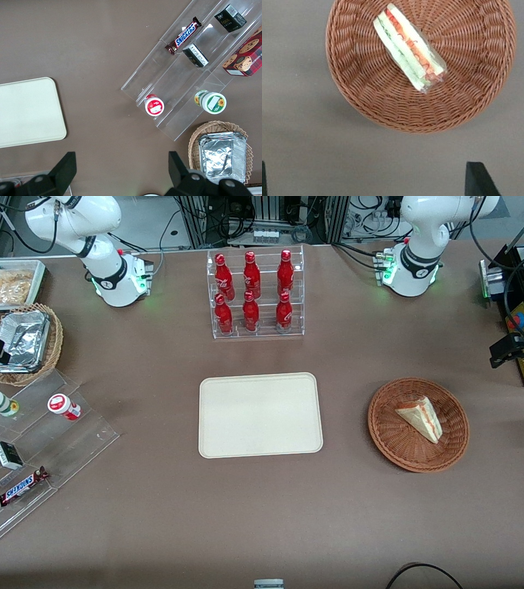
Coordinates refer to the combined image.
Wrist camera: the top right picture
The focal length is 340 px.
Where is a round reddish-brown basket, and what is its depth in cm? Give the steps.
Position in the image: (470, 2)
Edges: (325, 39), (515, 39)
Size in the image = 515 − 325 = 190 px
True size ≈ 29.2 cm
Depth = focal length × true size ÷ size in the image = 340 × 29.2 ÷ 190 = 52.3 cm
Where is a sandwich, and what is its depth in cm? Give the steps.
Position in the image: (409, 48)
Edges: (394, 59), (422, 35)
Size in the image = √((422 − 394)² + (59 − 35)²) = 37 px
True size ≈ 5.3 cm
Depth = focal length × true size ÷ size in the image = 340 × 5.3 ÷ 37 = 48.7 cm
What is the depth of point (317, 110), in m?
0.607
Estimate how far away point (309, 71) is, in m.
0.593
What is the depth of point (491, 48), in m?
0.551
